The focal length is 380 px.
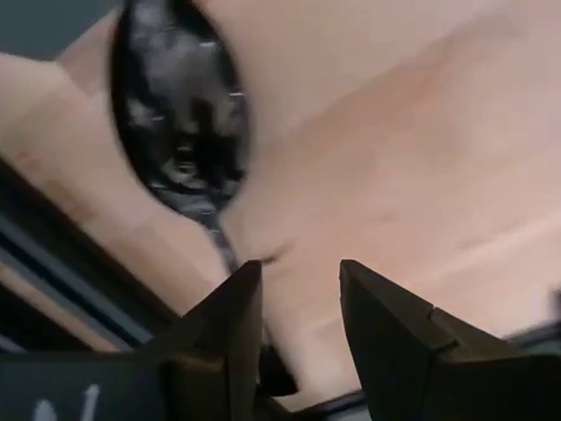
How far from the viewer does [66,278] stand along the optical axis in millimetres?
150

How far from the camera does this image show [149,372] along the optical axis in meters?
0.034

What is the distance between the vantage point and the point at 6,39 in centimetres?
11.4

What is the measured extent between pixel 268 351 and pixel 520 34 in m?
0.175

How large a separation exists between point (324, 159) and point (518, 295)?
0.128 metres

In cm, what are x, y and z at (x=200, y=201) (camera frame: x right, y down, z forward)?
(-3.1, -0.3, 14.4)

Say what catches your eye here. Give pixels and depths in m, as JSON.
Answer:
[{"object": "black spoon", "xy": [174, 105], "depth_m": 0.125}]

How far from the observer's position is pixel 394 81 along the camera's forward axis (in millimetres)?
128

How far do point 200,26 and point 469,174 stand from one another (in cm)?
11.2

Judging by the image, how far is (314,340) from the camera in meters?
0.203

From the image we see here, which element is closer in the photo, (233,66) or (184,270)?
(233,66)

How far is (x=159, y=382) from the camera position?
33 mm

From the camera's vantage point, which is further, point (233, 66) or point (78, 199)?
point (78, 199)

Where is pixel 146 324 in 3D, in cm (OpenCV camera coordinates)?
(-6.1, 5.2, 17.0)

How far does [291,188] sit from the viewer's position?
0.149 m

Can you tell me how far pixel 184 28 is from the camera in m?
0.114

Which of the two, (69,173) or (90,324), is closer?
(69,173)
